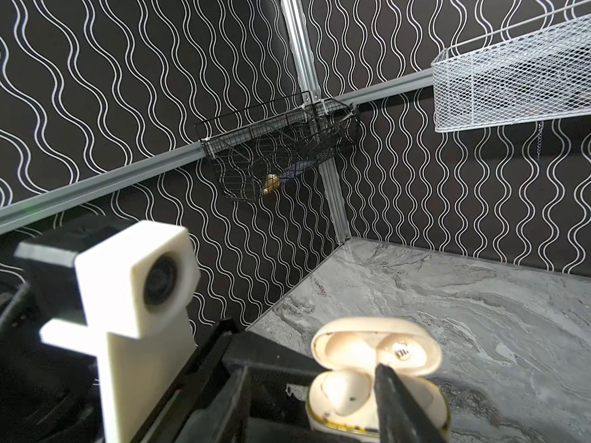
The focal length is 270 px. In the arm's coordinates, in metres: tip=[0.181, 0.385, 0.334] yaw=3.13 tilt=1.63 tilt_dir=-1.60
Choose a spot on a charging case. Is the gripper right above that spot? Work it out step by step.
Charging case: pixel (342, 346)
Spot straight below the gripper: (320, 410)
Error right in the image ≈ 0.012 m
Error up in the image ≈ 0.021 m
Image right, in the arm's axes = (cos(yaw), sin(yaw)) = (cos(3.13), sin(3.13)) = (-1.000, 0.012)
Image up, in the arm's axes = (-sin(yaw), cos(yaw)) = (-0.012, -1.000)
Move = error right × image right + error up × image up = 0.012 × (-1.000, 0.012) + 0.021 × (-0.012, -1.000) = (-0.012, -0.021) m
New position = tip + move = (0.181, 0.385) + (-0.012, -0.021) = (0.169, 0.364) m
Distance to move = √((-0.012)² + (-0.021)²) = 0.024 m
Lined up (within 0.02 m)? 0.024 ≥ 0.02, so no
